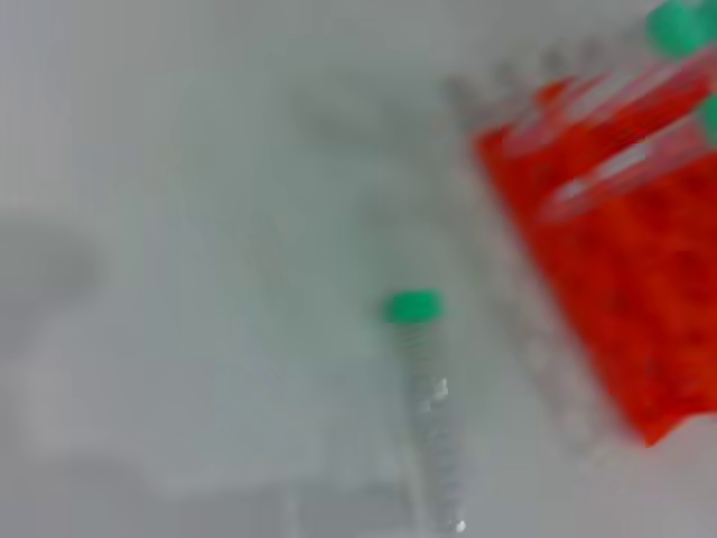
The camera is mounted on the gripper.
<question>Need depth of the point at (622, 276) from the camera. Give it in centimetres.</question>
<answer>33.4 centimeters</answer>
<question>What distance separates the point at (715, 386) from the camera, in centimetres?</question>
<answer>32.4 centimeters</answer>
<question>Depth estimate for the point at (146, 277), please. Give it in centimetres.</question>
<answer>26.2 centimeters</answer>
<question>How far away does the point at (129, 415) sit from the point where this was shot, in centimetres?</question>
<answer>24.6 centimeters</answer>
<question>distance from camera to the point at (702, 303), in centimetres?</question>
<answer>33.6 centimeters</answer>
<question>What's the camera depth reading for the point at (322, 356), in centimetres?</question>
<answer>28.7 centimeters</answer>
